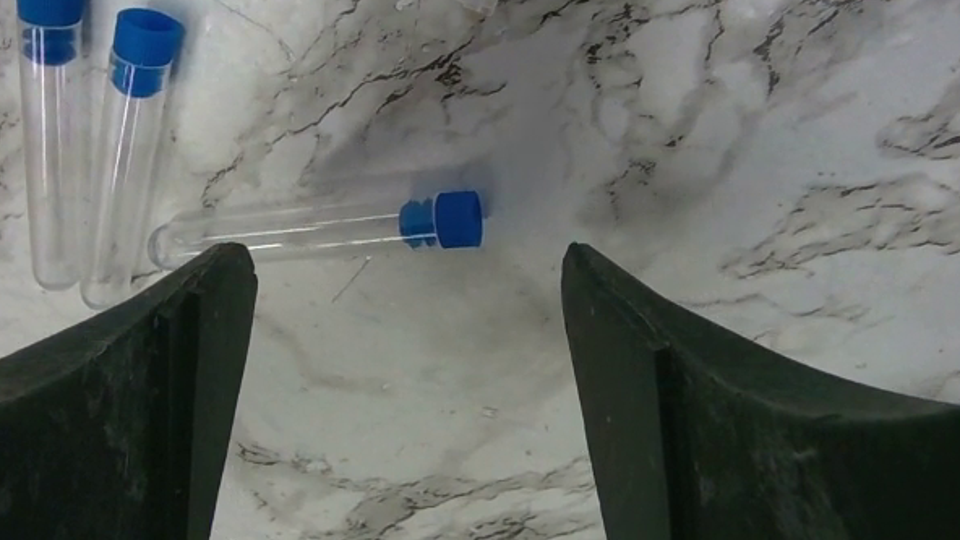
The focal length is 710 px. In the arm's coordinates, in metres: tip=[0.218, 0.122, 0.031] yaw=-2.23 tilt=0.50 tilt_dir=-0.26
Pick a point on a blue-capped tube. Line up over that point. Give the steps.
Blue-capped tube: at (433, 222)
Spot straight below the gripper: (417, 236)
Gap right in the picture ≈ 0.004 m
Gap up in the picture ≈ 0.004 m
Picture right, in the arm's axes = (cos(yaw), sin(yaw)) = (cos(-2.23), sin(-2.23)) = (-0.612, -0.790)
Picture up, in the arm's axes = (-sin(yaw), cos(yaw)) = (0.790, -0.612)
Move = gap right * picture right + gap up * picture up = 0.004 * (-0.612, -0.790) + 0.004 * (0.790, -0.612) = (0.001, -0.006) m
Target = tip + move = (0.218, 0.122) + (0.001, -0.006) = (0.219, 0.116) m
Distance to move = sqrt(0.001^2 + (-0.006)^2) = 0.006 m
Lined up before moving (within 0.02 m)? 0.006 < 0.02, so yes
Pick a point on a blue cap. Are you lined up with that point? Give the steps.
Blue cap: at (146, 41)
Spot straight below the gripper: (417, 236)
Gap right in the picture ≈ -0.056 m
Gap up in the picture ≈ 0.044 m
Picture right, in the arm's axes = (cos(yaw), sin(yaw)) = (cos(-2.23), sin(-2.23)) = (-0.612, -0.790)
Picture up, in the arm's axes = (-sin(yaw), cos(yaw)) = (0.790, -0.612)
Move = gap right * picture right + gap up * picture up = -0.056 * (-0.612, -0.790) + 0.044 * (0.790, -0.612) = (0.069, 0.017) m
Target = tip + move = (0.218, 0.122) + (0.069, 0.017) = (0.287, 0.139) m
Distance to move = sqrt(0.069^2 + 0.017^2) = 0.071 m
Lined up (within 0.02 m)? 0.071 >= 0.02, so no
